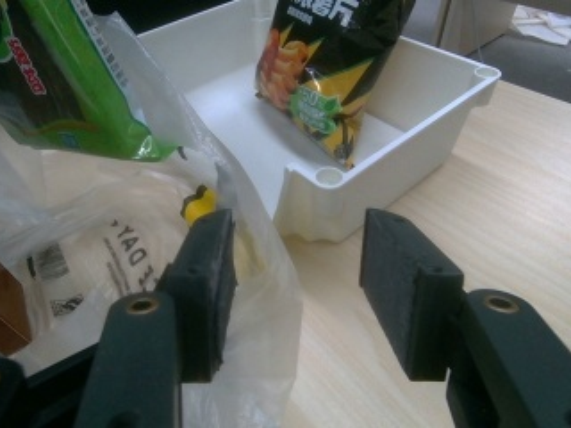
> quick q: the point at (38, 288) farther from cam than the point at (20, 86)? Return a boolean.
True
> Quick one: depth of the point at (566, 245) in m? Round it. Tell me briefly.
Depth: 0.29 metres.
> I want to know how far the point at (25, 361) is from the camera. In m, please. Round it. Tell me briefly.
Estimated at 0.24 metres.
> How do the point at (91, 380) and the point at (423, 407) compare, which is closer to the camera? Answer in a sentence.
The nearer one is the point at (91, 380).
